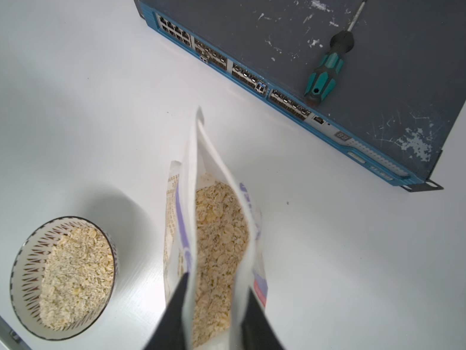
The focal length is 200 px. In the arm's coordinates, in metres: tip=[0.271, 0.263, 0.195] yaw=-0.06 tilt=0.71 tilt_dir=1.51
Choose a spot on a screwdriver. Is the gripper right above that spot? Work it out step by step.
Screwdriver: pixel (321, 85)
Spot straight below the gripper: (213, 243)
Offset right in the image ≈ 0.123 m
Offset up in the image ≈ 0.170 m
Image right, in the arm's axes = (cos(yaw), sin(yaw)) = (cos(-0.06), sin(-0.06)) = (0.998, -0.060)
Image up, in the arm's axes = (-sin(yaw), cos(yaw)) = (0.060, 0.998)
Move = offset right * image right + offset up * image up = 0.123 * (0.998, -0.060) + 0.170 * (0.060, 0.998) = (0.133, 0.162) m
New position = tip + move = (0.271, 0.263) + (0.133, 0.162) = (0.404, 0.425) m
Distance to move = sqrt(0.133^2 + 0.162^2) = 0.210 m
Lined up (within 0.02 m)? 0.210 >= 0.02, so no
